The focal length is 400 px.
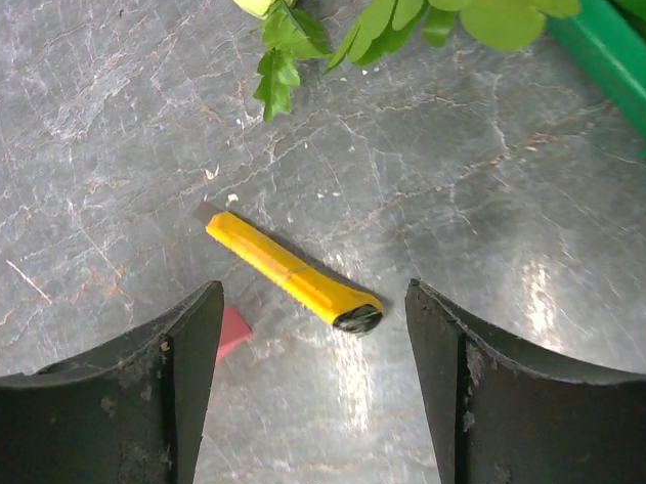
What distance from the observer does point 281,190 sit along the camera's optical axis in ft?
0.85

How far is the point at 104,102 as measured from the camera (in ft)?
1.02

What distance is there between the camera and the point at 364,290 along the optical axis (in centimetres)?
24.3

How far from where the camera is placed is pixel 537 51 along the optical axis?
0.20 meters

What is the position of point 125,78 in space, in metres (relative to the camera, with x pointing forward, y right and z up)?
(0.302, -0.151, 0.125)

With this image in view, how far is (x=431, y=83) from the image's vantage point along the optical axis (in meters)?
0.22

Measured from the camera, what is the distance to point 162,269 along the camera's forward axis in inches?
11.79

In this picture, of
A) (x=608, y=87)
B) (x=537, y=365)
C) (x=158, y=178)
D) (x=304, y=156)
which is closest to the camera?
(x=537, y=365)

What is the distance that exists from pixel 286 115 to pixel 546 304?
7.34 inches

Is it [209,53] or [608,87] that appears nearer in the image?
[608,87]

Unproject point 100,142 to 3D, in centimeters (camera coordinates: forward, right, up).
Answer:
(31.5, -17.7, 7.9)

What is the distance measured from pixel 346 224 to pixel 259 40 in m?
0.13

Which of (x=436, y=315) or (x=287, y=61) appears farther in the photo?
(x=287, y=61)

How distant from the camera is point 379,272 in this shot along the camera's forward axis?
239mm

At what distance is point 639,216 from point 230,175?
0.23 m

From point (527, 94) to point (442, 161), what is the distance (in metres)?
0.05

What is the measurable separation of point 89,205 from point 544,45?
1.096ft

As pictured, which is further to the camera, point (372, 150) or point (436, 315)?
point (372, 150)

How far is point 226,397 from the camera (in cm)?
28.5

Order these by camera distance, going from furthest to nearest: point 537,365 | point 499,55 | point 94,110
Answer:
1. point 94,110
2. point 499,55
3. point 537,365

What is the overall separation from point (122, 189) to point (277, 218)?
0.14 m

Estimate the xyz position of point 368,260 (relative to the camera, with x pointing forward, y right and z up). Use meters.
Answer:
(0.241, 0.027, -0.011)

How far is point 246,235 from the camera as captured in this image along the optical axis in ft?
0.85
